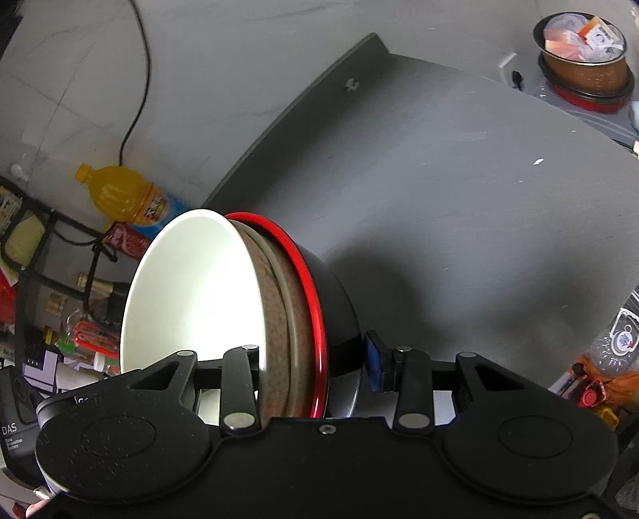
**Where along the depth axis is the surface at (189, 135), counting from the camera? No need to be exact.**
41 cm

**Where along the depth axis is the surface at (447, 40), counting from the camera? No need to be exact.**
45 cm

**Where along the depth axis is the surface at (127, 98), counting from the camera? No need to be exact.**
32 cm

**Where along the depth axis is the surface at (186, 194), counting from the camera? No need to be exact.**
48 cm

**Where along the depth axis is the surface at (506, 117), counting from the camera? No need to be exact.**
25 cm

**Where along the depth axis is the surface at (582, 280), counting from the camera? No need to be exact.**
16 cm

